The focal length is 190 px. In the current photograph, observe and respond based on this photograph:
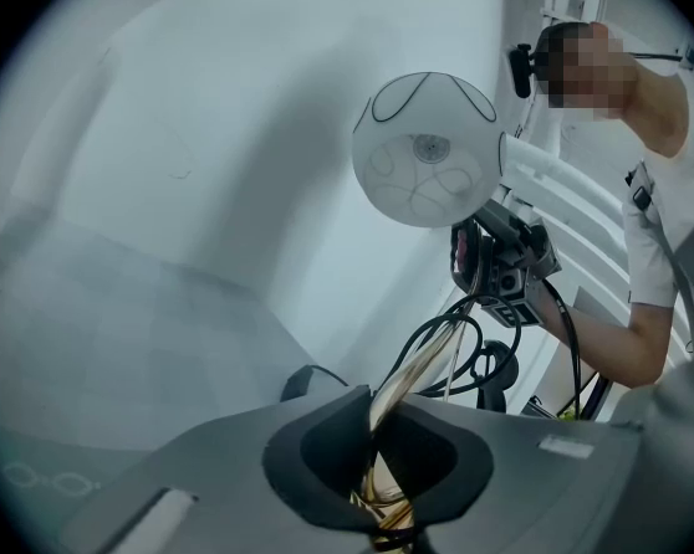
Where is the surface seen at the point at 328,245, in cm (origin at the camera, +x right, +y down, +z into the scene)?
(-5.3, -9.4, 54.9)

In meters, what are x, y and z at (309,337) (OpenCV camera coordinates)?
(-0.158, 0.247, 0.746)

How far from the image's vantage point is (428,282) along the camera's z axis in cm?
111.4

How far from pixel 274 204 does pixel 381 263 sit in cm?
63.3

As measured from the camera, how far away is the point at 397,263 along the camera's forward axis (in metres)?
1.057

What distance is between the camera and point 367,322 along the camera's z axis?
1172 mm

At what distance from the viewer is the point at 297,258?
1.595ft

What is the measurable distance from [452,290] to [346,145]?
0.855m

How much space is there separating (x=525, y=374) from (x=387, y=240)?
1.225 metres

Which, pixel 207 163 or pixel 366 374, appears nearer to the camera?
pixel 207 163

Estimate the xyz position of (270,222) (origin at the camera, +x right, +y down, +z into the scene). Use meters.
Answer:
(-0.159, -0.113, 0.372)

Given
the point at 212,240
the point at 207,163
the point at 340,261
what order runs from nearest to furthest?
the point at 207,163
the point at 212,240
the point at 340,261

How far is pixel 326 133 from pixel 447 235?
1.091 m

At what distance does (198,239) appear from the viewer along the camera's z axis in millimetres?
277

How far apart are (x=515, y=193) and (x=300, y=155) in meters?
1.311

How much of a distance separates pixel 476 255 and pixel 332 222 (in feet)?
1.258

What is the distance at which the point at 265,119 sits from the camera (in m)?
0.248

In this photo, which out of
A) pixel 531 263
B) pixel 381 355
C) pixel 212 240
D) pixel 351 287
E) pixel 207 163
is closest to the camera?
pixel 531 263

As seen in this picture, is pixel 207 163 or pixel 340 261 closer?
pixel 207 163

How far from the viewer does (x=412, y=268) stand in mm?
1185

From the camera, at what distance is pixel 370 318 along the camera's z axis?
3.835 ft

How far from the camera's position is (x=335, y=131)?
0.350 metres
